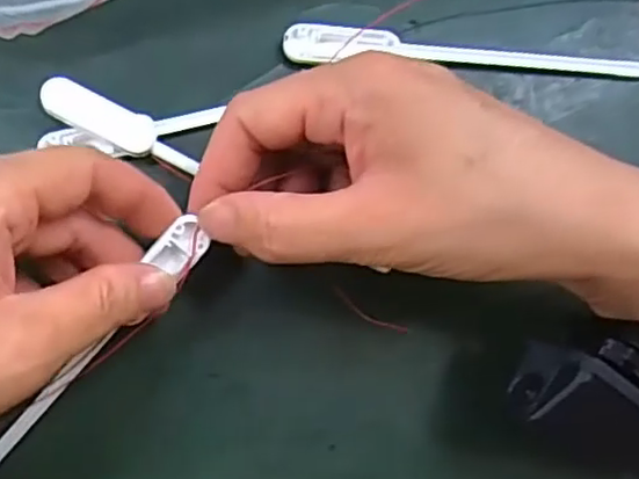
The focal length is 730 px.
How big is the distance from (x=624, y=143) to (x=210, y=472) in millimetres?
208

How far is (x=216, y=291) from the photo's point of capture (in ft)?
0.906

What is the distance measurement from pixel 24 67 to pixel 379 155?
0.478ft

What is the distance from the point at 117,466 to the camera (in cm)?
26.3

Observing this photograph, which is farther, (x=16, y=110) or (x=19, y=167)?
(x=16, y=110)

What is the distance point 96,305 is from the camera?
212 millimetres

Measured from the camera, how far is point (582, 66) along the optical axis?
313mm

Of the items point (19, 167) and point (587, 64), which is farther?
point (587, 64)

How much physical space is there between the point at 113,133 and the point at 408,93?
4.56 inches

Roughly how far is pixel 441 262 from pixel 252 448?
0.107 metres

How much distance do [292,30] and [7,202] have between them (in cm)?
14.6

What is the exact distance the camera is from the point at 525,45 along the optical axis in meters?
0.311

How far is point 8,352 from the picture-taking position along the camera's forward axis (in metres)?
0.183

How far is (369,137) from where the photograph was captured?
0.733 ft

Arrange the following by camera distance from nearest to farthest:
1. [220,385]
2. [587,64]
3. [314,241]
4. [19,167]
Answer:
[19,167]
[314,241]
[220,385]
[587,64]

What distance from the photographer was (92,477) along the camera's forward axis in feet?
0.856

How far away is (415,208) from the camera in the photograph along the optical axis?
214 millimetres

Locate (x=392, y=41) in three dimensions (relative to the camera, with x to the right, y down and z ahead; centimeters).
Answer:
(2.7, -7.7, 30.2)

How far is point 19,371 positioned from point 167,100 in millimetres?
133

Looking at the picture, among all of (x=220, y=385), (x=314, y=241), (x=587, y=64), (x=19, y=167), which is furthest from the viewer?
(x=587, y=64)

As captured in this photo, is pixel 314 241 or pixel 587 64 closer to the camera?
pixel 314 241

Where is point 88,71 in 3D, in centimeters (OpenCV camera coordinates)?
(-9.0, -6.4, 27.9)

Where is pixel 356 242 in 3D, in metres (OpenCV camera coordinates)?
(0.010, 0.002, 0.220)
